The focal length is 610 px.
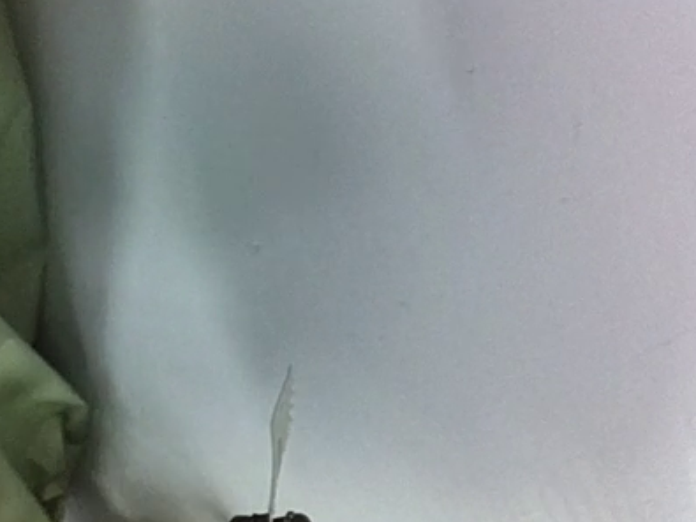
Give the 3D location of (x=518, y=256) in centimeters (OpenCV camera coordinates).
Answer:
(3.2, -0.1, 11.3)

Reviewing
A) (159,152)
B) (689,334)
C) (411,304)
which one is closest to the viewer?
(689,334)

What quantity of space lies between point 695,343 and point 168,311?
0.414ft

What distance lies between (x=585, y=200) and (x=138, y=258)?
0.114 metres

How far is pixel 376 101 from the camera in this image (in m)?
0.118

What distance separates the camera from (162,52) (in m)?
0.140

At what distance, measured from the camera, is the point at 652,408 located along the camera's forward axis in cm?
10.6

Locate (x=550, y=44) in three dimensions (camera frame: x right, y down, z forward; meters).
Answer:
(0.037, -0.038, 0.101)

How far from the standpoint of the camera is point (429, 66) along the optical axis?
0.112m

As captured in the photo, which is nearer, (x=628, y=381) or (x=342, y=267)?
(x=628, y=381)

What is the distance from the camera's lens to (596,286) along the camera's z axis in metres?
0.107

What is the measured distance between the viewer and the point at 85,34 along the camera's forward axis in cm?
15.1

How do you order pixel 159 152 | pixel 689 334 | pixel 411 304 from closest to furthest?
pixel 689 334 → pixel 411 304 → pixel 159 152

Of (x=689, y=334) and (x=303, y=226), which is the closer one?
(x=689, y=334)

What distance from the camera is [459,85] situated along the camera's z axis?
0.361 ft

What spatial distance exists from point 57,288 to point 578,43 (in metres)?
0.164

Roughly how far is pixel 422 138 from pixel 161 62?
0.070m

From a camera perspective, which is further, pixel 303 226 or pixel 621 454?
pixel 303 226

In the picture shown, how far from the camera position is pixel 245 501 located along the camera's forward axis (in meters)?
0.160

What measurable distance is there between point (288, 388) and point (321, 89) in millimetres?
71

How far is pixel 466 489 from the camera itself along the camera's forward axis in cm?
12.8

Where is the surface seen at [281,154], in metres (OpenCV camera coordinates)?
(-0.015, -0.023, 0.131)

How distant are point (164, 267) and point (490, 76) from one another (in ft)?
0.314
